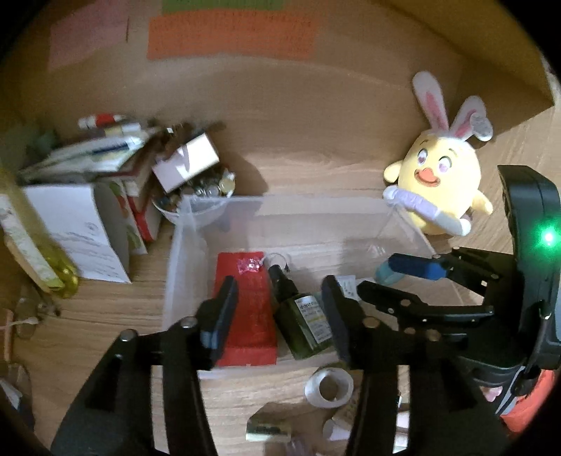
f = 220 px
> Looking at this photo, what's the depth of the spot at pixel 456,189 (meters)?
Looking through the camera, the spot at pixel 456,189 is about 0.239 m away.
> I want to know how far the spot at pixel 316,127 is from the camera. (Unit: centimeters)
The estimated depth of the spot at pixel 316,127 from the camera is 29.0 cm.
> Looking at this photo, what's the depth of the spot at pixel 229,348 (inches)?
The depth of the spot at pixel 229,348 is 5.7 in.
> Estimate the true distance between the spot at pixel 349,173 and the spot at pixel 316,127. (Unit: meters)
The segment joining the spot at pixel 349,173 and the spot at pixel 316,127 has a length of 0.112 m.
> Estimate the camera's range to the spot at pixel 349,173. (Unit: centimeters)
From the lens, the spot at pixel 349,173 is about 36.2 cm away.
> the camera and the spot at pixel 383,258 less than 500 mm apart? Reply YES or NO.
YES
